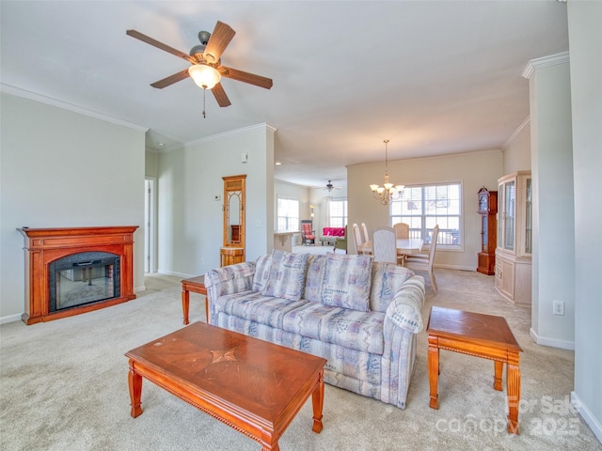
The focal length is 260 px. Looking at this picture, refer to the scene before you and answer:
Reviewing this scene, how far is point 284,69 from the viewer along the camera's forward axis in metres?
2.56

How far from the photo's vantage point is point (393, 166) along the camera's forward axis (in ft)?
21.8

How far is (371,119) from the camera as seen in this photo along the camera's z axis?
3850 millimetres

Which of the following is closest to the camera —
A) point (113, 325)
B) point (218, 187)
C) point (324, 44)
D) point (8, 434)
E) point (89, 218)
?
point (8, 434)

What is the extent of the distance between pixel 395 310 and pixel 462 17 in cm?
218

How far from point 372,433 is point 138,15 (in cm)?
315

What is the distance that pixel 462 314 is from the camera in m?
1.81

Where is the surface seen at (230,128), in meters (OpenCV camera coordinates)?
(-1.16, -1.61, 4.21)

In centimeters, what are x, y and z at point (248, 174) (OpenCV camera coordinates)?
(-86, -84, 418)

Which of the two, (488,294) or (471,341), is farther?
(488,294)

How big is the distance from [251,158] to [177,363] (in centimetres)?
338

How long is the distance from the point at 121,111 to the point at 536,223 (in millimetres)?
5084

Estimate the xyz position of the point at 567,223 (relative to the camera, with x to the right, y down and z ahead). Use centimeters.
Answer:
(240, -2, 229)

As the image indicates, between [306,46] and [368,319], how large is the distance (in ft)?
7.56

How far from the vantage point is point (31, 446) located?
1.31 m

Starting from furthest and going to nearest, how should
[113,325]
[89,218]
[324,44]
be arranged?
[89,218]
[113,325]
[324,44]

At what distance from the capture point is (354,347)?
5.45 ft

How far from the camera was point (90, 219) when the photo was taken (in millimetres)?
3580

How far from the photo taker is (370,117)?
378 cm

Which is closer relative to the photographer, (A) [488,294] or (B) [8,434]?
(B) [8,434]

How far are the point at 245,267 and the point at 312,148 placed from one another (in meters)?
3.59

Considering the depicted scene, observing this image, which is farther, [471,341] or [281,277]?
[281,277]

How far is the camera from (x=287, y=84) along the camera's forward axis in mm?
2830
